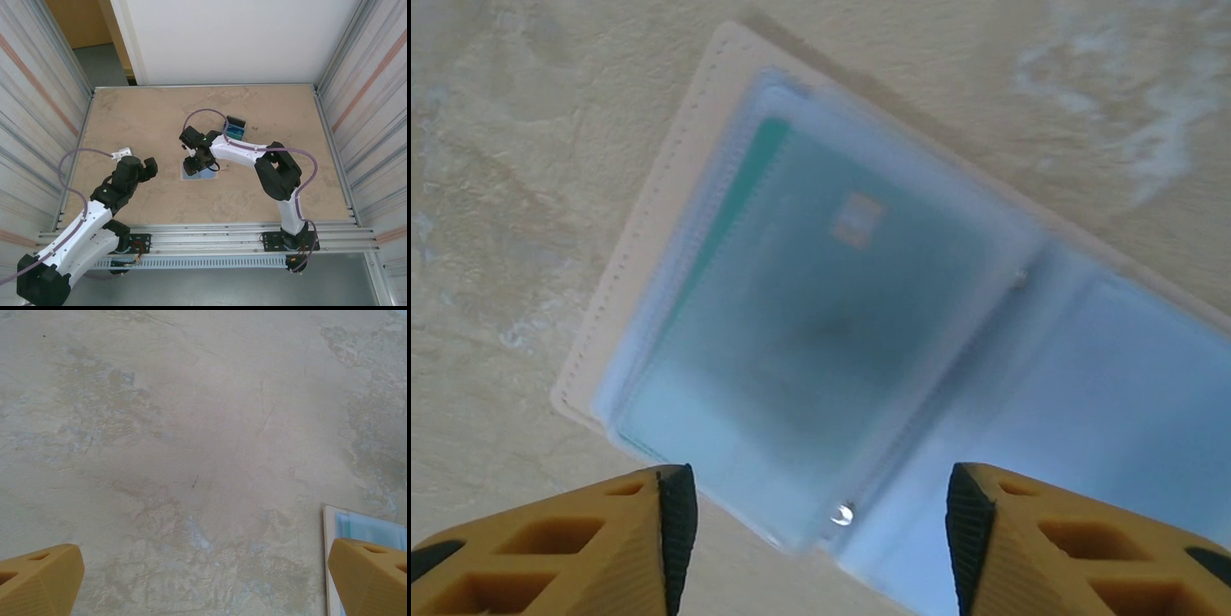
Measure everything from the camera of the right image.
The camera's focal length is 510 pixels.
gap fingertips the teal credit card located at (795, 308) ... 0.040 m.
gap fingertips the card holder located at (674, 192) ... 0.076 m.
